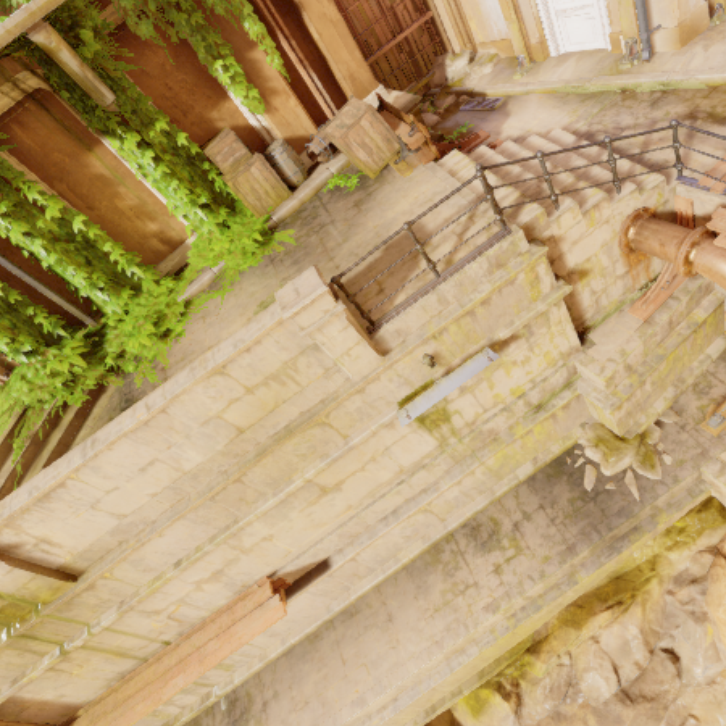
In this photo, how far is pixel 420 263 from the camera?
722 cm

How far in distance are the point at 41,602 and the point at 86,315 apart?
490cm

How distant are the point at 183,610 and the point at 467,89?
12.0m

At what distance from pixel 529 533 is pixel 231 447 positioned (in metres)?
5.24

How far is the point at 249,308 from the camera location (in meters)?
8.88

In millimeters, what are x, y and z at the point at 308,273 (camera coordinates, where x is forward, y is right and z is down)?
(6264, -623, -1092)

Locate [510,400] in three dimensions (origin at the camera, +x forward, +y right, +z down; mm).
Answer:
(8468, 2494, 622)

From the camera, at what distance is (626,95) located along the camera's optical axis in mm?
8824

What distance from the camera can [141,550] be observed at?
305 inches

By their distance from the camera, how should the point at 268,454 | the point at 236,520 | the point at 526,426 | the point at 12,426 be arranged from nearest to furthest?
the point at 268,454
the point at 236,520
the point at 526,426
the point at 12,426

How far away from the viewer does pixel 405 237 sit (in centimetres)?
775

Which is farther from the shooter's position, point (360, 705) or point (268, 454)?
point (360, 705)

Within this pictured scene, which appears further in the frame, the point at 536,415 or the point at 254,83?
the point at 254,83

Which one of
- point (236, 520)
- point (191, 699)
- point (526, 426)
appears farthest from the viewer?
point (191, 699)

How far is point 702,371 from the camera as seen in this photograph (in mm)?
8633

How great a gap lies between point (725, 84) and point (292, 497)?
380 inches

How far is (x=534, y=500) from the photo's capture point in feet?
29.9

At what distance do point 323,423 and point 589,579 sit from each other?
545cm

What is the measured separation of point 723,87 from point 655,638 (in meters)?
9.15

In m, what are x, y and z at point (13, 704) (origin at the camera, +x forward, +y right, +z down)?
(8.94, -5.29, 5.21)

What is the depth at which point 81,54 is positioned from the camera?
802cm

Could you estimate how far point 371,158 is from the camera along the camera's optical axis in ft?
29.8

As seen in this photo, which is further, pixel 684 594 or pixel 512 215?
pixel 684 594
